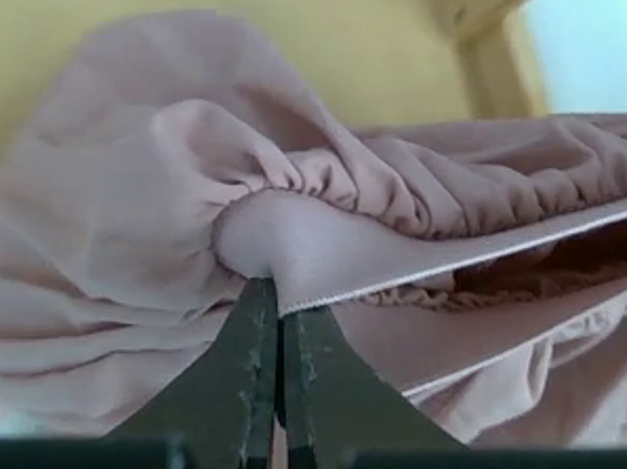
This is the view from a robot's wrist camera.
Point column 287, row 345 or point column 154, row 43: which one is nearer the camera? Answer in JSON.
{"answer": "point column 287, row 345"}
How far apart, point to point, are point column 152, row 95 and point column 472, row 9 in metres? Answer in JSON.
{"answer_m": 0.42}
closer to camera: point column 152, row 95 or point column 472, row 9? Answer in JSON.
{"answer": "point column 152, row 95"}
What distance is there between point column 287, row 345 and point column 158, row 49 in metres? Answer in JSON.
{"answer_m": 0.10}
